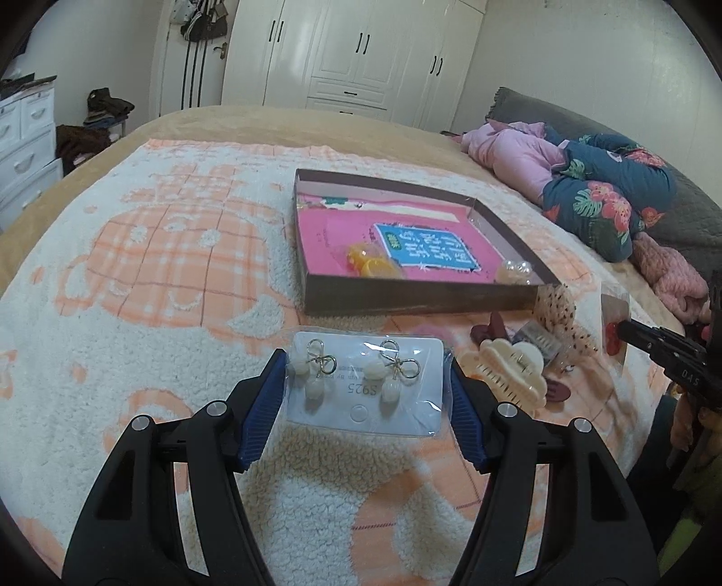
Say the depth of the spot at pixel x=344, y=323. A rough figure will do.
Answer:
About 21 centimetres.
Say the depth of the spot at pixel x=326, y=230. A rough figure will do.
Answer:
About 30 centimetres.
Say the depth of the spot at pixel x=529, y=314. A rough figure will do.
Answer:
About 27 centimetres.
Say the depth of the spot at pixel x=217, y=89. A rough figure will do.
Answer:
About 206 centimetres.
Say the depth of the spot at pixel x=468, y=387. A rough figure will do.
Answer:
About 9 centimetres.
